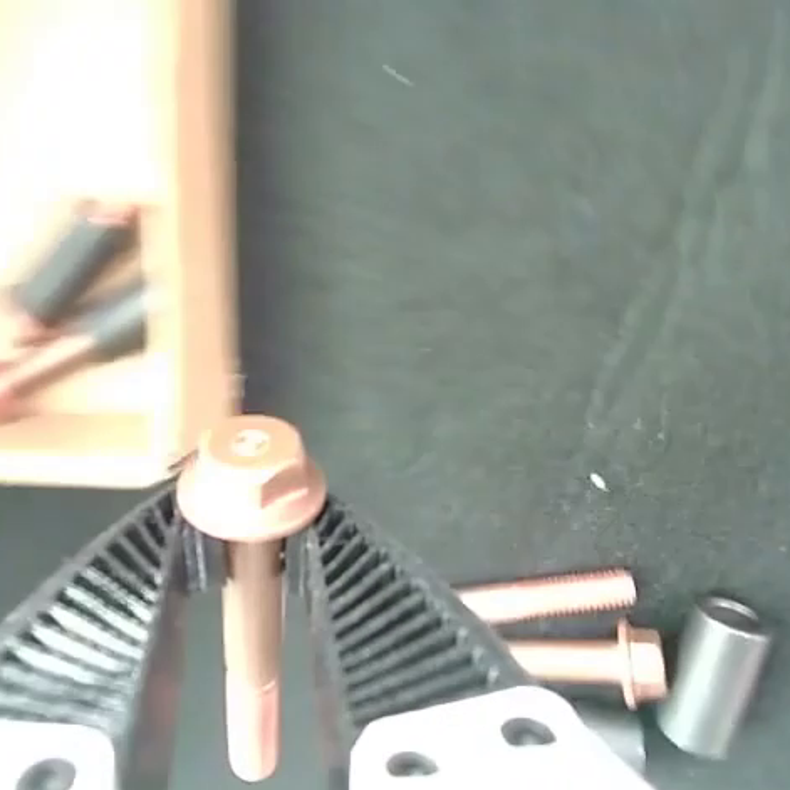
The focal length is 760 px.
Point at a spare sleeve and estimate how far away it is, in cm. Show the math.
Position in the image: (715, 676)
Opposite edges: (685, 750), (740, 604)
Size in pixels = sqrt((740 - 685)^2 + (750 - 604)^2) = 156 px
True size: about 4.1 cm
Depth = focal length * true size / size in pixels = 760 * 4.1 / 156 = 20.0 cm
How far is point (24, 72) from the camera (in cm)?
21.9
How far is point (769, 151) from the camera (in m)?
0.169
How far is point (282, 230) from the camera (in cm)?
21.2
